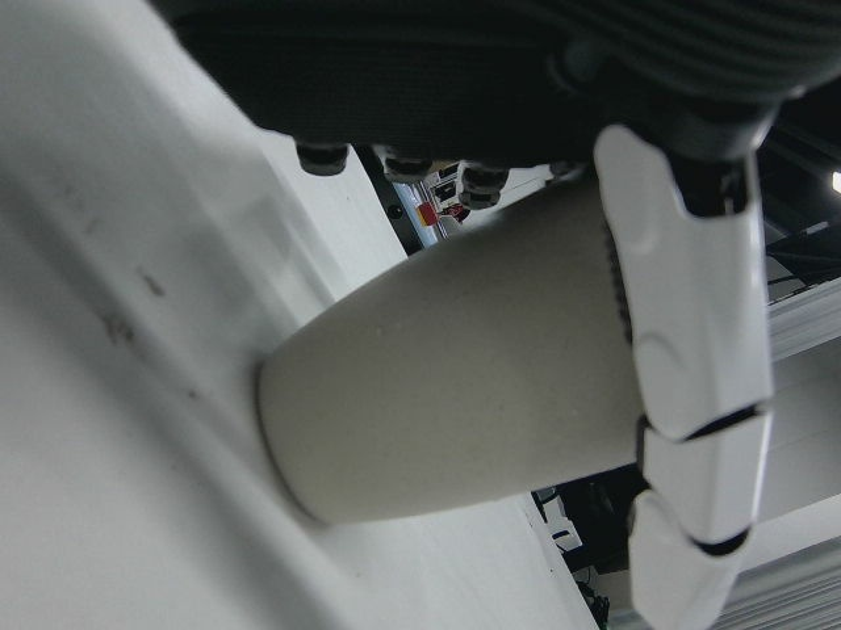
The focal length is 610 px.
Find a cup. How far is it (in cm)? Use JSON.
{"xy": [461, 381], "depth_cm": 13.0}
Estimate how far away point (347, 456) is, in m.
0.14
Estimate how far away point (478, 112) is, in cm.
8.8
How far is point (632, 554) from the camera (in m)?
0.11
